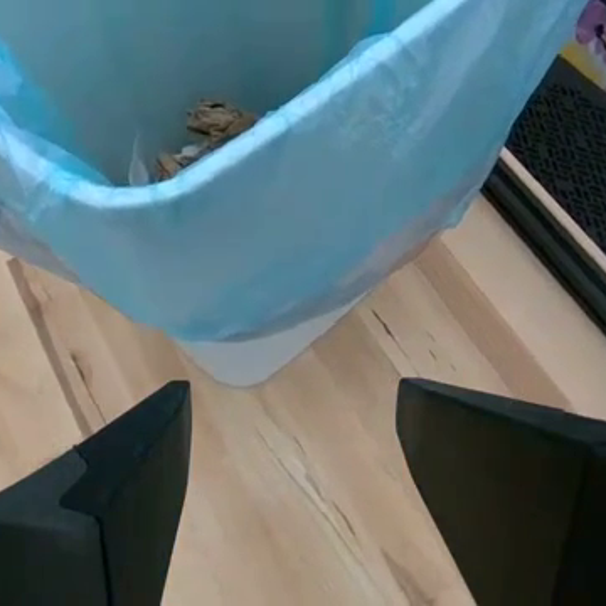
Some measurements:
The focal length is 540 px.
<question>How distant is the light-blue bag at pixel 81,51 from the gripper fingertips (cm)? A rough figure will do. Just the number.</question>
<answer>24</answer>
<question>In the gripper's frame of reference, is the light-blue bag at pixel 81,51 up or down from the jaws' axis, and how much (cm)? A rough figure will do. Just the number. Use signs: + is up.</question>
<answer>8</answer>
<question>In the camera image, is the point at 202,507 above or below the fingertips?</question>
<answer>below</answer>
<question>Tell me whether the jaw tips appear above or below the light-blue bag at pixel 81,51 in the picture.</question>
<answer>below</answer>
